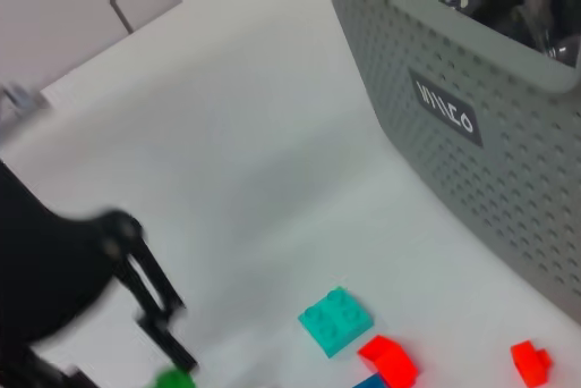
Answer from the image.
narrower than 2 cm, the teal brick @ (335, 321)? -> no
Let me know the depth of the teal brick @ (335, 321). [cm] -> 38.2 cm
